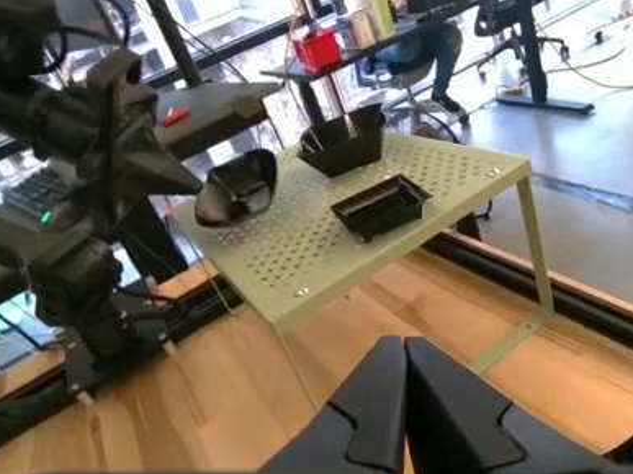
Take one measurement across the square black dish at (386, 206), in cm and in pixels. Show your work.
True span: about 6.0 cm
Opposite edges: (346, 225), (421, 190)
Span in the image = sqrt((421 - 346)^2 + (225 - 190)^2) = 83 px
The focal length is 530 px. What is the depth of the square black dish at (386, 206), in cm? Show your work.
Distance = focal length * true span / span in the image = 530 * 6.0 / 83 = 38.3 cm
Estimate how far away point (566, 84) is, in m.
3.368
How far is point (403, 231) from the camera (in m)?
0.369
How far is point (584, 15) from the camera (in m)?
4.046
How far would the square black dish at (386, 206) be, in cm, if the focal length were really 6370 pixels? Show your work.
Distance = focal length * true span / span in the image = 6370 * 6.0 / 83 = 460.5 cm
